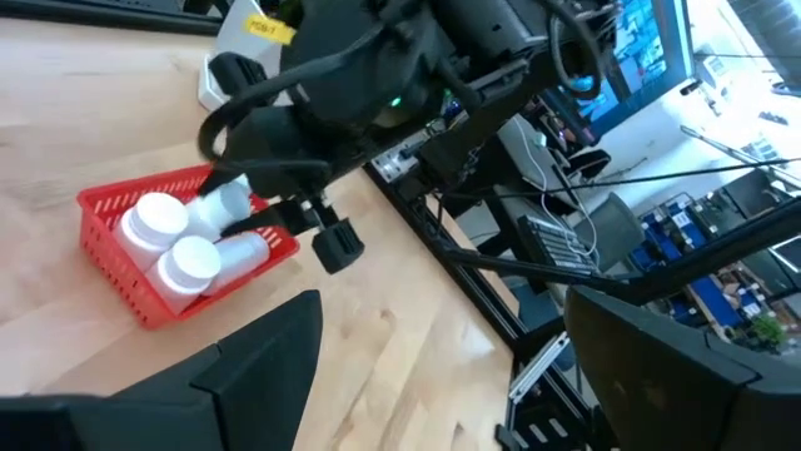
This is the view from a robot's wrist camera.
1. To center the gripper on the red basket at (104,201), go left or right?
Left.
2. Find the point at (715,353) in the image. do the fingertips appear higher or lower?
Higher.
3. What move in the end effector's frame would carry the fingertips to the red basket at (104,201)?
22.8 cm to the left, 2.5 cm down, 18.4 cm forward.
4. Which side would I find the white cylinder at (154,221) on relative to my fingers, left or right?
Left.
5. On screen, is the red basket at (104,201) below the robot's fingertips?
No.
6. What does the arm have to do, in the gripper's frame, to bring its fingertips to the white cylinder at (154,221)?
18.9 cm to the left, 3.7 cm down, 17.5 cm forward.
